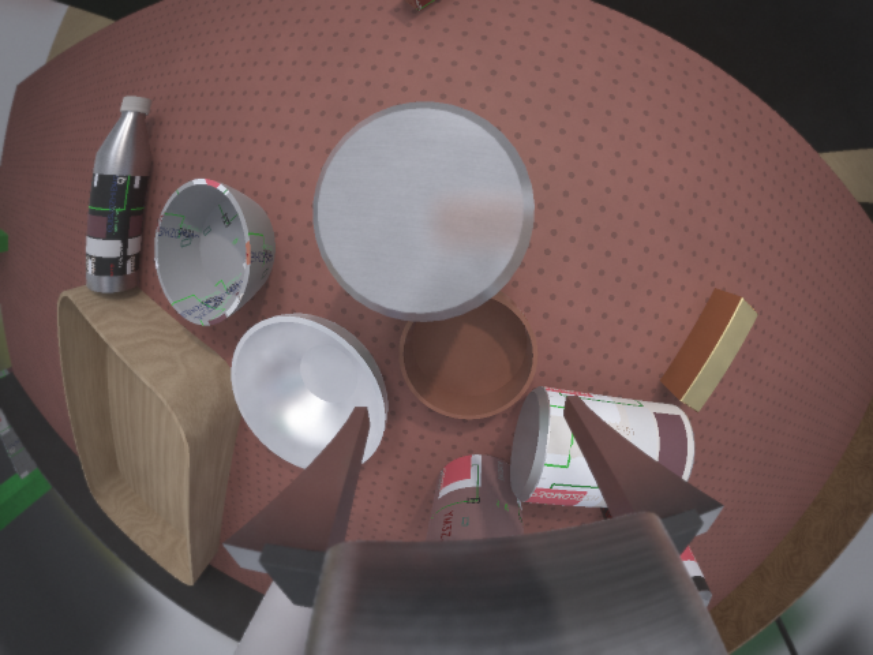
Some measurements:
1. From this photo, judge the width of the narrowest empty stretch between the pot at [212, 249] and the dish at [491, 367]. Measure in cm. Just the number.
10
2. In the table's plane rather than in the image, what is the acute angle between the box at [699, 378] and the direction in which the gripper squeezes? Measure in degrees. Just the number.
61
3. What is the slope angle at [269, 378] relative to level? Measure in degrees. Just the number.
50
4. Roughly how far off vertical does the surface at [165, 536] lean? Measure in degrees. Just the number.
0
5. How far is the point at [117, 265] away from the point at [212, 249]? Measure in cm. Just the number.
10
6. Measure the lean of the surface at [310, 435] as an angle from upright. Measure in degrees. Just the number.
35
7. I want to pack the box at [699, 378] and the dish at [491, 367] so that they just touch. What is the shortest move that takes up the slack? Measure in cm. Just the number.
11
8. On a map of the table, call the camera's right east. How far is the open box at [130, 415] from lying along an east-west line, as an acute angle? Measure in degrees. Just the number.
61
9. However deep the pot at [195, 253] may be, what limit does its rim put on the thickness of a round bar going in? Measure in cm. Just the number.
9
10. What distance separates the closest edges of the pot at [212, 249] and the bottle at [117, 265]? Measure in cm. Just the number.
6
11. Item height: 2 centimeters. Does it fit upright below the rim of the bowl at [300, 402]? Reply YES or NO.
YES
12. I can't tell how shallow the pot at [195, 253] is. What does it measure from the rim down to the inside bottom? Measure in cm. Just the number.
4
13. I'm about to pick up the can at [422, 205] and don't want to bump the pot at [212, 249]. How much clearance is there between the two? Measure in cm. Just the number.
8
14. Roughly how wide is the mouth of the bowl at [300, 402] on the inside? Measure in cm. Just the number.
11
